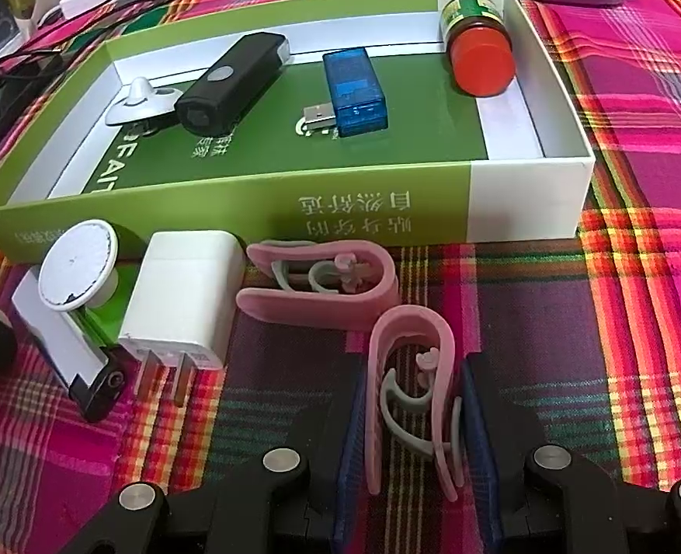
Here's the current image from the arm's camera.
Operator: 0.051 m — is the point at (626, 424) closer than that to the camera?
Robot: no
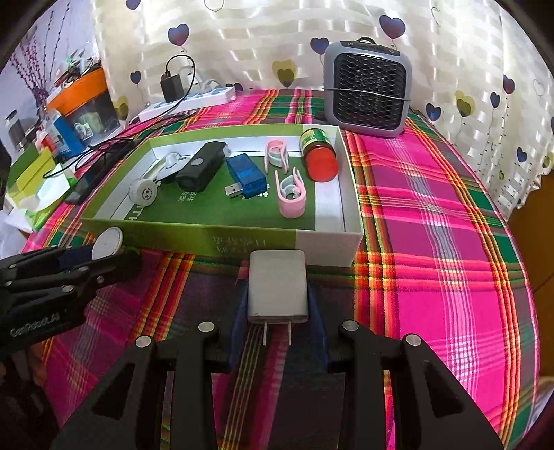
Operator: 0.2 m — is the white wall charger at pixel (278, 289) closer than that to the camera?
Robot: yes
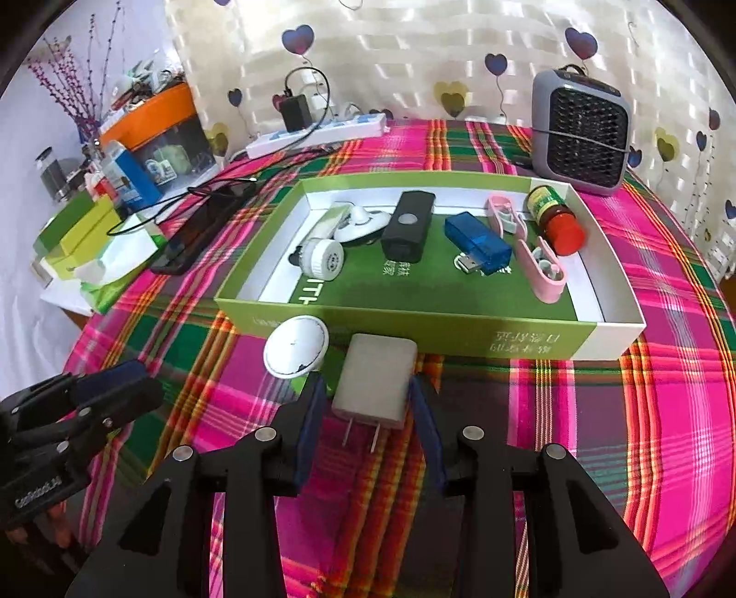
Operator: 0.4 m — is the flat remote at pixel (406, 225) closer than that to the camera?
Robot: yes
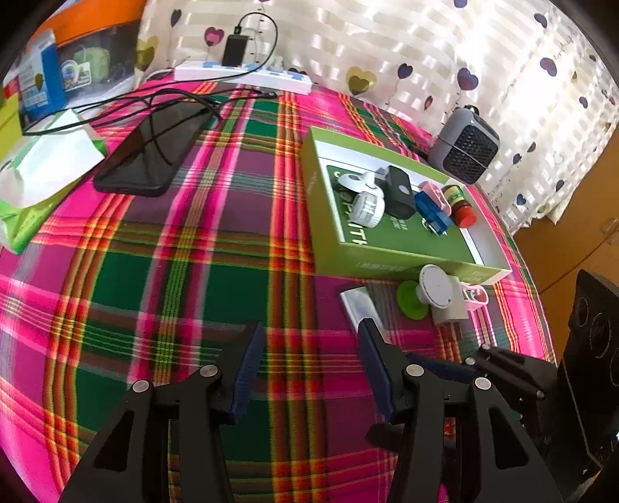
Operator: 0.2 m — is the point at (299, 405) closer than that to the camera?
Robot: yes
